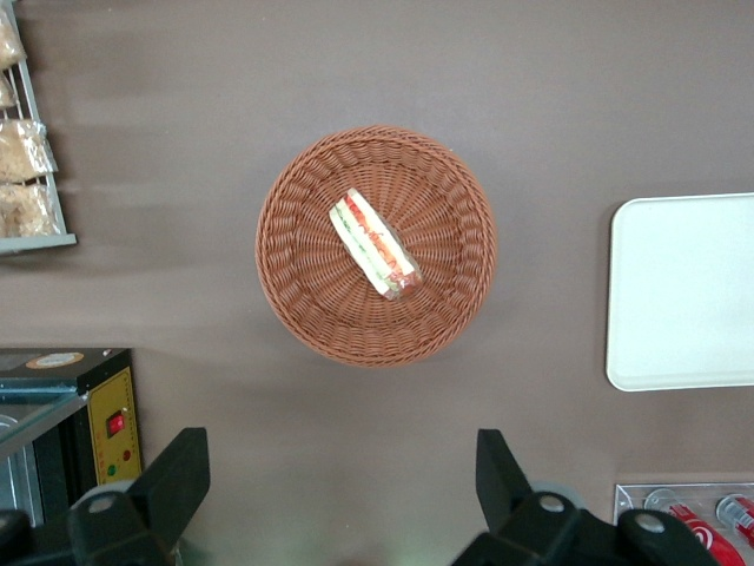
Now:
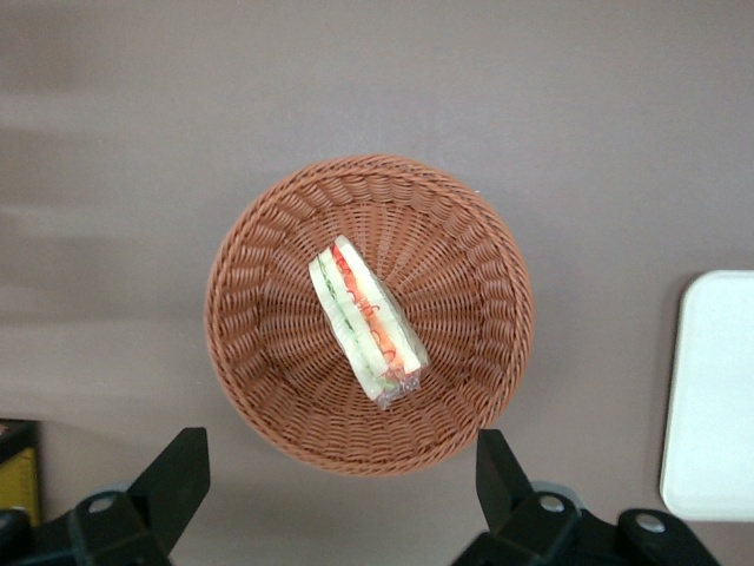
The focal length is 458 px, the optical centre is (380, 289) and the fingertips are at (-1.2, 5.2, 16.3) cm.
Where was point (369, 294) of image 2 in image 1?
[375, 225]
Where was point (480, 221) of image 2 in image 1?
[452, 169]
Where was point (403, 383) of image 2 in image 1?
[402, 282]
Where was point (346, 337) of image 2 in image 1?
[360, 256]
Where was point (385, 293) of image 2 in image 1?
[387, 225]
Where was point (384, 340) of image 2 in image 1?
[388, 255]
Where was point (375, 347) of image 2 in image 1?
[381, 260]
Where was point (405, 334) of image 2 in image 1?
[402, 250]
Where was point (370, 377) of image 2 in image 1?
[380, 280]
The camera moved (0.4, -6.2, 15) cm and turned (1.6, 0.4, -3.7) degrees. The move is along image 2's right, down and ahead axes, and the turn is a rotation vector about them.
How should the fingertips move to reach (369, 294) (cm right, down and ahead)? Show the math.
Same point in image 1: (375, 225)
Lens distortion: small
Corrected for the turn = (375, 225) rotated by (-1.6, -0.4, 3.7) degrees = (376, 238)
Shift in y = 238 - 294 = -56 px
Pixels from centre = 238 - 289 = -51 px
Depth = (focal length * move down - pixels from centre * move ahead) / shift = (458 * (-6.2) - (-51) * 15) / (-56) = (-2839.6 - (-765)) / (-56) = -2074.6 / (-56) = 37.0 cm
Right of the camera = (x - centre x) * depth / focal length = (369 - 380) * 37.0 / 458 = -0.9 cm
Down from the camera = (y - centre y) * depth / focal length = (294 - 289) * 37.0 / 458 = 0.4 cm
From the fingertips = (right, down, depth) - fingertips = (-0.9, 0.4, 37.0) - (-1.2, 5.2, 16.3) = (0.3, -4.8, 20.7) cm
Between the fingers? no
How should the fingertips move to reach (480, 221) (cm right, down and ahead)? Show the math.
Same point in image 1: (452, 169)
Lens distortion: small
Corrected for the turn = (452, 169) rotated by (-1.6, -0.4, 3.7) degrees = (455, 187)
Shift in y = 187 - 221 = -34 px
Pixels from centre = 187 - 289 = -102 px
Depth = (focal length * move down - pixels from centre * move ahead) / shift = (458 * (-6.2) - (-102) * 15) / (-34) = (-2839.6 - (-1530)) / (-34) = -1309.6 / (-34) = 38.5 cm
Right of the camera = (x - centre x) * depth / focal length = (480 - 380) * 38.5 / 458 = 8.4 cm
Down from the camera = (y - centre y) * depth / focal length = (221 - 289) * 38.5 / 458 = -5.7 cm
From the fingertips = (right, down, depth) - fingertips = (8.4, -5.7, 38.5) - (-1.2, 5.2, 16.3) = (9.6, -10.9, 22.2) cm
Between the fingers? no
